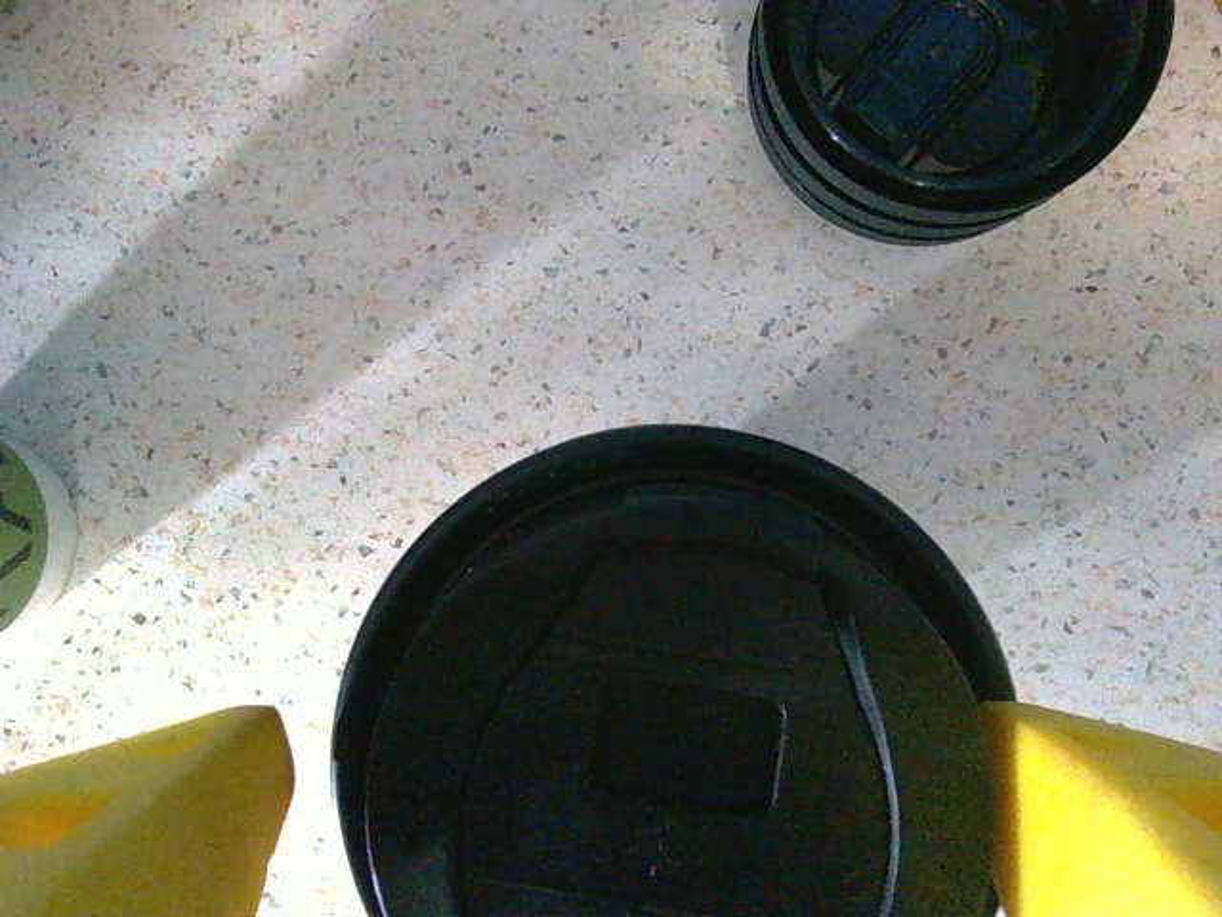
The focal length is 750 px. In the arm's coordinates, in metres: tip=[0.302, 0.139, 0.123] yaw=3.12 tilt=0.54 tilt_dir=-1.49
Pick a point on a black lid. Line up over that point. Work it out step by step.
Black lid: pixel (673, 677)
Spot straight below the gripper: (624, 743)
Offset right in the image: about 0.006 m
Offset up in the image: about 0.009 m
Image right, in the arm's axes = (cos(yaw), sin(yaw)) = (cos(3.12), sin(3.12)) = (-1.000, 0.022)
Image up, in the arm's axes = (-sin(yaw), cos(yaw)) = (-0.022, -1.000)
Move = offset right * image right + offset up * image up = 0.006 * (-1.000, 0.022) + 0.009 * (-0.022, -1.000) = (-0.006, -0.009) m
Goal = tip + move = (0.302, 0.139) + (-0.006, -0.009) = (0.296, 0.130) m
Length of the move = sqrt((-0.006)^2 + (-0.009)^2) = 0.011 m
Lined up to begin with (within 0.02 m)? 0.011 < 0.02, so yes
